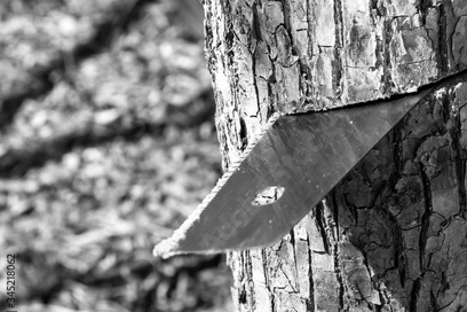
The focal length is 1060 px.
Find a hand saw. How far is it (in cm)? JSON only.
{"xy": [285, 177], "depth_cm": 43.7}
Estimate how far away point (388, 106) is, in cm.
44.6
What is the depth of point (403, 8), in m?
0.436
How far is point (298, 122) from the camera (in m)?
0.457
